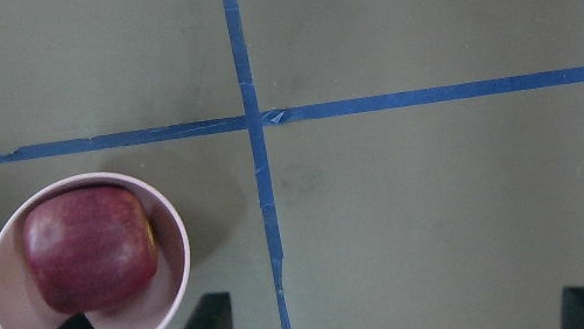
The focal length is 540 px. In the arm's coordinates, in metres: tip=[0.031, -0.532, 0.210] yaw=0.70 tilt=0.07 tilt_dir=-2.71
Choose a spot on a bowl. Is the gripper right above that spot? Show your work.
Bowl: at (129, 327)
Going straight down, the gripper lands at: (393, 166)
Gap right in the picture ≈ -0.175 m
Gap up in the picture ≈ -0.101 m
Picture right, in the arm's axes = (cos(yaw), sin(yaw)) = (cos(0.70), sin(0.70)) = (0.765, 0.644)
Picture up, in the arm's axes = (-sin(yaw), cos(yaw)) = (-0.644, 0.765)
Move = gap right × picture right + gap up × picture up = -0.175 × (0.765, 0.644) + (-0.101) × (-0.644, 0.765) = (-0.069, -0.190) m
Target = tip + move = (0.031, -0.532) + (-0.069, -0.190) = (-0.038, -0.722) m
Length of the move = √((-0.069)² + (-0.190)²) = 0.202 m
Lined up (within 0.02 m)? 0.202 ≥ 0.02, so no
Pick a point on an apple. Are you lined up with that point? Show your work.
Apple: at (90, 249)
Going straight down, the gripper lands at: (393, 166)
Gap right in the picture ≈ -0.193 m
Gap up in the picture ≈ -0.044 m
Picture right, in the arm's axes = (cos(yaw), sin(yaw)) = (cos(0.70), sin(0.70)) = (0.765, 0.644)
Picture up, in the arm's axes = (-sin(yaw), cos(yaw)) = (-0.644, 0.765)
Move = gap right × picture right + gap up × picture up = -0.193 × (0.765, 0.644) + (-0.044) × (-0.644, 0.765) = (-0.119, -0.158) m
Target = tip + move = (0.031, -0.532) + (-0.119, -0.158) = (-0.088, -0.690) m
Length of the move = √((-0.119)² + (-0.158)²) = 0.198 m
Lined up (within 0.02 m)? 0.198 ≥ 0.02, so no
